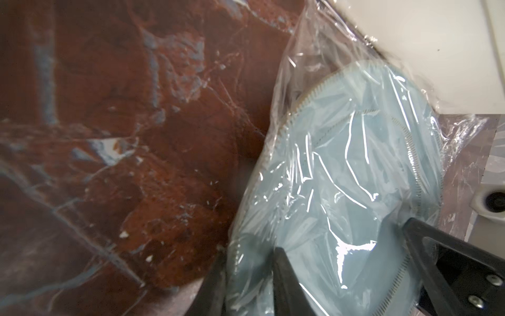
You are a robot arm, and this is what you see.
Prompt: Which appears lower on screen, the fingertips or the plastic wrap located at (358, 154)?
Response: The fingertips

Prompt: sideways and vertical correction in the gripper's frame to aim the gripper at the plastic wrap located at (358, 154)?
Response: Right 6.9 centimeters / up 3.8 centimeters

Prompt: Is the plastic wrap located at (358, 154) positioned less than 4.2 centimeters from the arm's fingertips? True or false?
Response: False

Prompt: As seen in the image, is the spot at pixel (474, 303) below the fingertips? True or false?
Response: True

